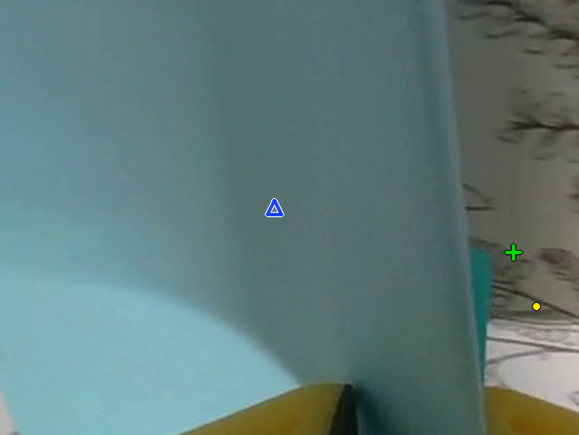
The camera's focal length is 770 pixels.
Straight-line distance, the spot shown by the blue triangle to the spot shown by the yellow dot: 3.9 cm.
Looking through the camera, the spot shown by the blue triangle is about 10.8 cm away.
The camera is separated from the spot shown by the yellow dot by 10.4 cm.
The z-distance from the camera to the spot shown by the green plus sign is 10.1 cm.
